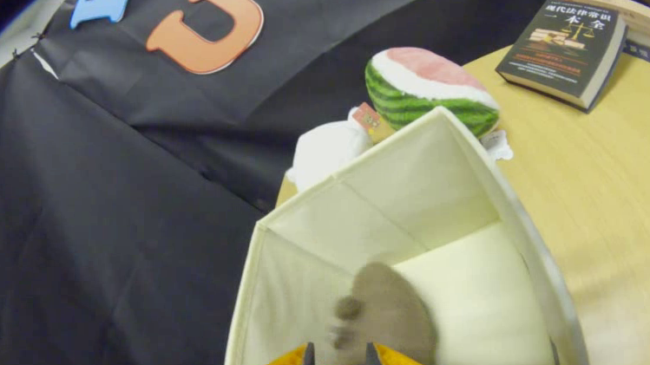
Distance of the spot at (515, 269) relative to the spot at (140, 308) in cm? Round it. Tell me briefly. -> Straight line: 87 cm.
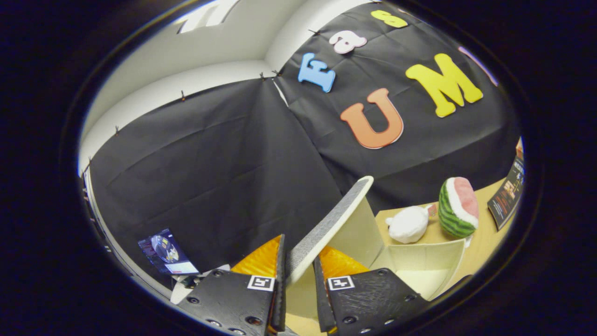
Distance of the spot at (343, 186) relative to the spot at (393, 215) in cm? Round it. Tell me briefly. -> Straight line: 43 cm.
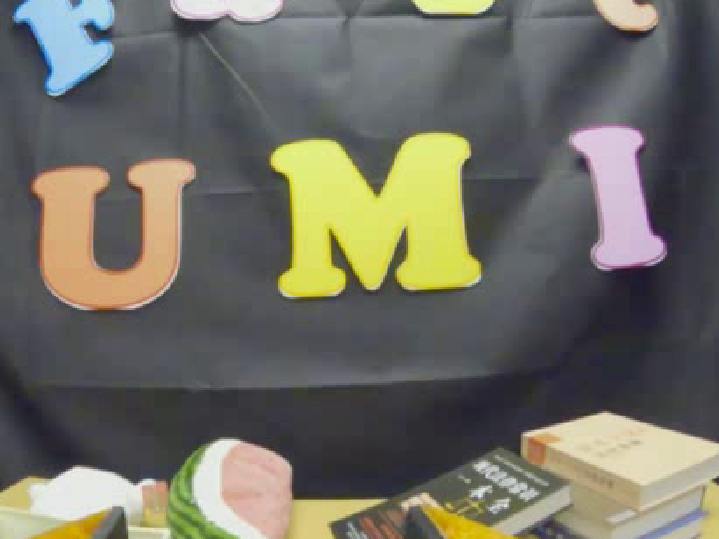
Distance of the spot at (235, 480) relative to the spot at (177, 46) in cm? Round it. Tell me briefly. -> Straight line: 93 cm.
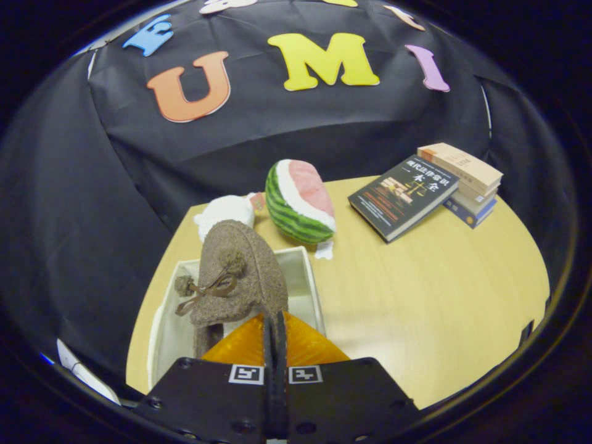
Distance of the spot at (171, 246) relative to the spot at (218, 85) in cm? Round it. Tell me briefly. -> Straight line: 68 cm.
